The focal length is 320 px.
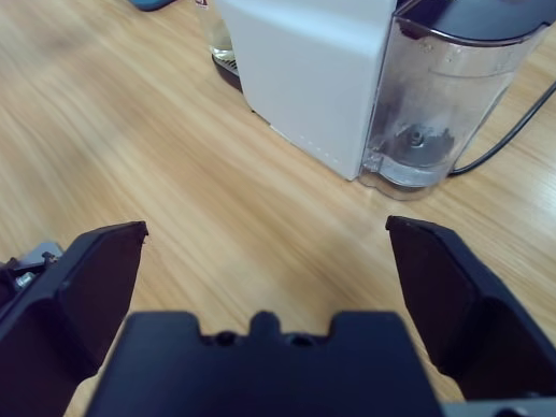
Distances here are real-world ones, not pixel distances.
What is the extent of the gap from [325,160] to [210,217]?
137mm

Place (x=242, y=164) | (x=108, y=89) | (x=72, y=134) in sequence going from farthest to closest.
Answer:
(x=108, y=89) > (x=72, y=134) > (x=242, y=164)

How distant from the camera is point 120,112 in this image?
1.428 feet

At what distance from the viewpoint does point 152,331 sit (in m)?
0.053

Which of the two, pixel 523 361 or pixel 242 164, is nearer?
pixel 523 361

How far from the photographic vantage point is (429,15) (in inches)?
7.65

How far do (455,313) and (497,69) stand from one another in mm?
180

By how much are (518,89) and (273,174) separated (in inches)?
11.58

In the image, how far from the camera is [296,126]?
34.8 centimetres

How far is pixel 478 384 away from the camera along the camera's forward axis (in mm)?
75

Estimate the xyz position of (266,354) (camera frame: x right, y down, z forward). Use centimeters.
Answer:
(-0.2, 2.3, 5.0)

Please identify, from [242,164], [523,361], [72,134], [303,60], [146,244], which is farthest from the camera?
[72,134]

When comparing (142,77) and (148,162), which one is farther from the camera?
(142,77)

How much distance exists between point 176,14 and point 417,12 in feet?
1.513

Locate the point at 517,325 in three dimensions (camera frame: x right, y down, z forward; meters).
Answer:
(0.050, 0.024, 0.066)

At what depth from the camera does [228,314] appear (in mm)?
283

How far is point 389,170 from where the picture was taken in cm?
30.3

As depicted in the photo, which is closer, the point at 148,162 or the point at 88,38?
the point at 148,162

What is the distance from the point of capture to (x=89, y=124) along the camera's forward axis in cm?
43.1

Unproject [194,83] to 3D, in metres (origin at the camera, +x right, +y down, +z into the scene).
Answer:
(-0.114, -0.169, 0.448)

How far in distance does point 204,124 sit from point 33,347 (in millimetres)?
370

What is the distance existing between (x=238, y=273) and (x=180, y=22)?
1.422 feet

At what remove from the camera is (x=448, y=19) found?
19.1cm
